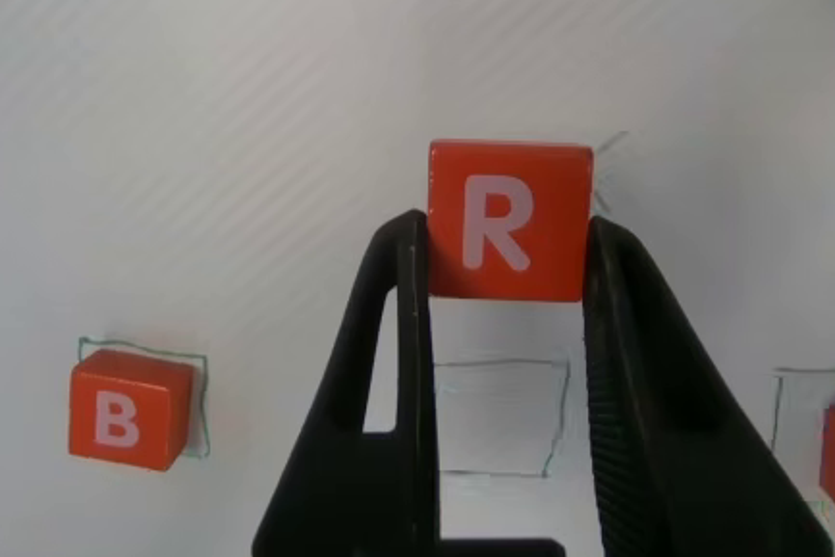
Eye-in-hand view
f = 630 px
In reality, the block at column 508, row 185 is 29 millimetres wide.
